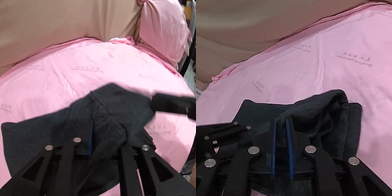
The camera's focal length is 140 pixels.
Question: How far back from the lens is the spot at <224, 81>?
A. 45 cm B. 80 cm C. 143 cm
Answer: B

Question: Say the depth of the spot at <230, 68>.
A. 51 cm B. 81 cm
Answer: B

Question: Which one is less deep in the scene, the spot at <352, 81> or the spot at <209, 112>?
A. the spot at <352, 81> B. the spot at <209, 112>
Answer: A

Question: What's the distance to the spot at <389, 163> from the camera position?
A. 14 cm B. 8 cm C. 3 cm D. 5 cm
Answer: A

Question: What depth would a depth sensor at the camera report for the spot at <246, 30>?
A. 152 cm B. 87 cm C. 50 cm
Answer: C

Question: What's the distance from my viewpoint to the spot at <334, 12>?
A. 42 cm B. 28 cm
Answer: A

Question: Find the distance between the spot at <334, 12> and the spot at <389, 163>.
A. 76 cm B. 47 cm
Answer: B

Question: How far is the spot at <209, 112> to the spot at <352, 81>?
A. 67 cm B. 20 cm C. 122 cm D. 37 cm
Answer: A

